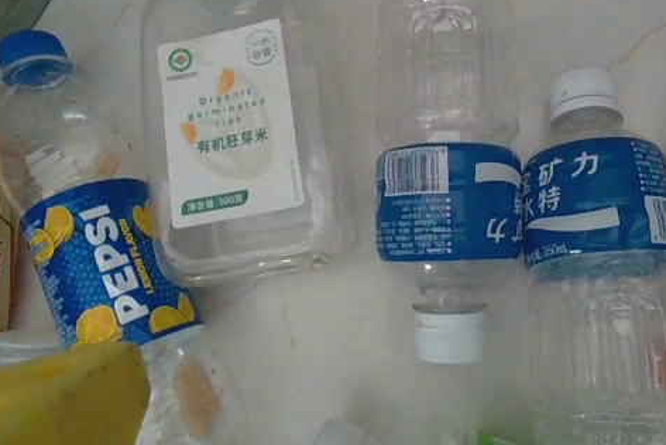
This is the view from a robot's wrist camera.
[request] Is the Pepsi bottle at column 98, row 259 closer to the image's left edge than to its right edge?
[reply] yes
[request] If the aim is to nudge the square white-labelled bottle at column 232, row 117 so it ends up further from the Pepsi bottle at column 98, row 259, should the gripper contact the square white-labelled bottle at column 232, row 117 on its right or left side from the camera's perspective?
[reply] left
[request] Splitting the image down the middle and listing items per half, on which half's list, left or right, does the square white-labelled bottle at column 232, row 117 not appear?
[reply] right
